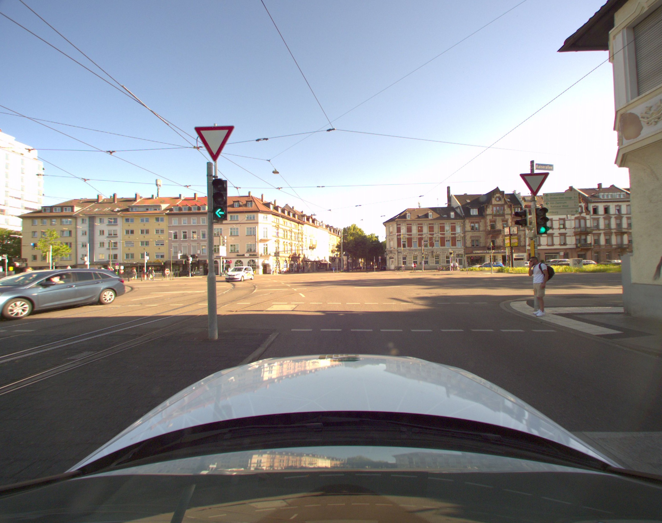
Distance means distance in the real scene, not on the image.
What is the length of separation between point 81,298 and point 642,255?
16970mm

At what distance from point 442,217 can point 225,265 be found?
52.7 meters

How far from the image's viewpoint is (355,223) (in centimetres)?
6980

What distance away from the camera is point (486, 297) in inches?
419

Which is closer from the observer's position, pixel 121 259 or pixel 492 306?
pixel 492 306

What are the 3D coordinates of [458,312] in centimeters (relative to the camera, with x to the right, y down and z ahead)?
(378, 158, 763)

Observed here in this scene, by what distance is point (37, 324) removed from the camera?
655 centimetres

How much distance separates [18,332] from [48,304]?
10.4 feet

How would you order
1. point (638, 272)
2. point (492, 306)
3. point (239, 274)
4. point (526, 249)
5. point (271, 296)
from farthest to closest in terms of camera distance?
point (526, 249)
point (239, 274)
point (271, 296)
point (492, 306)
point (638, 272)

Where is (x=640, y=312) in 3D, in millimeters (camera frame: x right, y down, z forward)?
(7336, 1251, 5960)

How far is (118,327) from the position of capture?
6040 mm

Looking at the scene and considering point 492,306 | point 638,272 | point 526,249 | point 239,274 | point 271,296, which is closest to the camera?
point 638,272

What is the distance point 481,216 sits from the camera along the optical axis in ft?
182

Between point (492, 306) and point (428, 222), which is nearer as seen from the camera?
point (492, 306)

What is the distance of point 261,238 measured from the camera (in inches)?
2233

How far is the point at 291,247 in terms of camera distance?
6864cm

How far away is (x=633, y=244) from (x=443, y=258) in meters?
52.6

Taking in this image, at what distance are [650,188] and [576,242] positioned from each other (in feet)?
223

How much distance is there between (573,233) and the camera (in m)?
55.5

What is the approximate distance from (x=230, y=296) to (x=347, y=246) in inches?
2225

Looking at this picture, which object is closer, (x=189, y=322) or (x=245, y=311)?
(x=189, y=322)

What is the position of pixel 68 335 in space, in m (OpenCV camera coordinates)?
(-5.71, 1.59, 5.29)

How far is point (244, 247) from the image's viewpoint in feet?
186
